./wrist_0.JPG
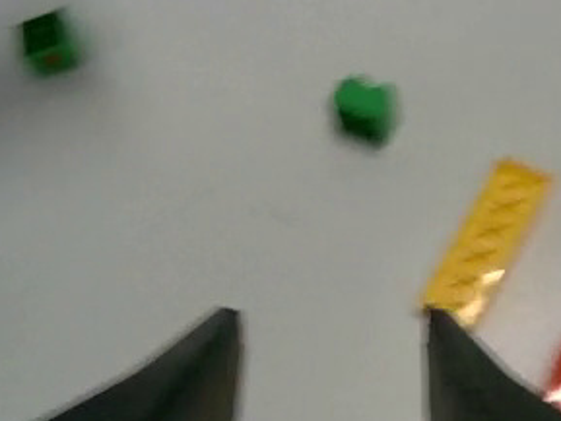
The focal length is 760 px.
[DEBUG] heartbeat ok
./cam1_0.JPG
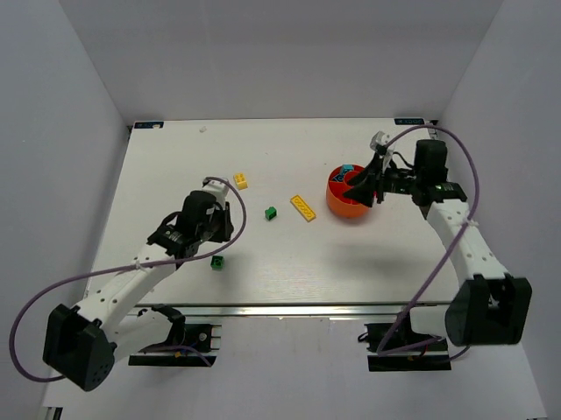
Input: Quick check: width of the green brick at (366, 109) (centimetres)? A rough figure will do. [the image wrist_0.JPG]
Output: 4 centimetres
